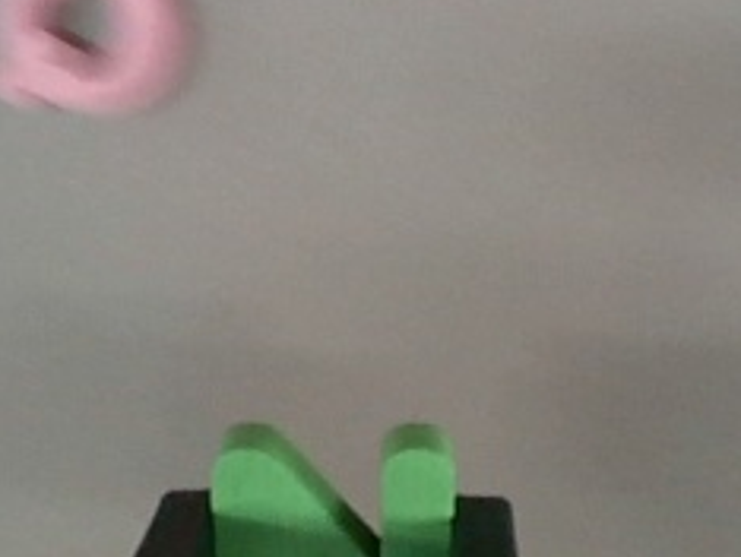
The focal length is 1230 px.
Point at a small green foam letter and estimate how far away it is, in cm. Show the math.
Pixel: (283, 520)
Edges: (216, 550), (451, 550)
Size in the image = 451 - 216 = 235 px
Actual size ≈ 2.8 cm
Depth = focal length · actual size / size in the image = 1230 · 2.8 / 235 = 14.7 cm
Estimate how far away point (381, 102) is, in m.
0.23
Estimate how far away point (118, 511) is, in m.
0.26
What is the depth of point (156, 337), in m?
0.25
